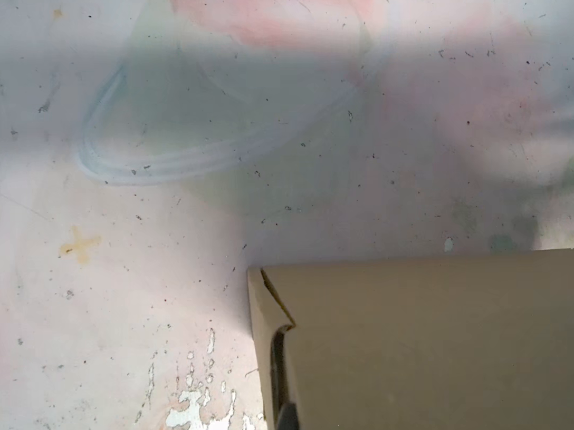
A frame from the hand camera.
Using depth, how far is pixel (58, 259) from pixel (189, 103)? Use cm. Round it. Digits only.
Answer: 13
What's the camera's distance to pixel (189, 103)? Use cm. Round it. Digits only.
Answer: 26
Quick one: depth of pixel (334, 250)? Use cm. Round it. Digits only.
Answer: 29
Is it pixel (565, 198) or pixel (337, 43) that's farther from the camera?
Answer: pixel (565, 198)
